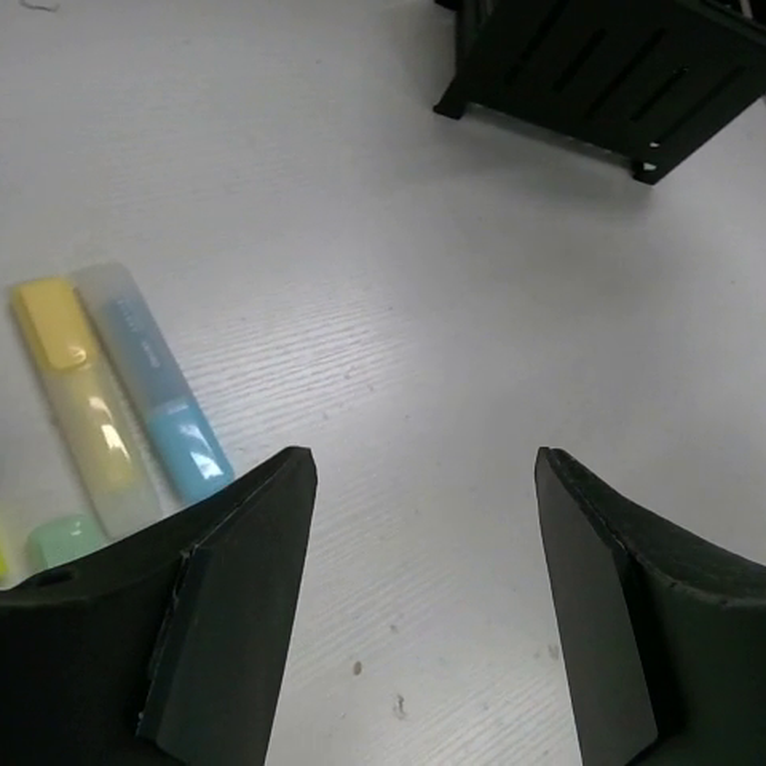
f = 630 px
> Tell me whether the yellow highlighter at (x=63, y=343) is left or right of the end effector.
left
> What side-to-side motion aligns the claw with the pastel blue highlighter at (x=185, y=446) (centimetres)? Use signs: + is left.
10.9
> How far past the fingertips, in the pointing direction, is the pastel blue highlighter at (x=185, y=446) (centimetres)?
7.2
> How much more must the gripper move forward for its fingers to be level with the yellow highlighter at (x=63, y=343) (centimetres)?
10.0
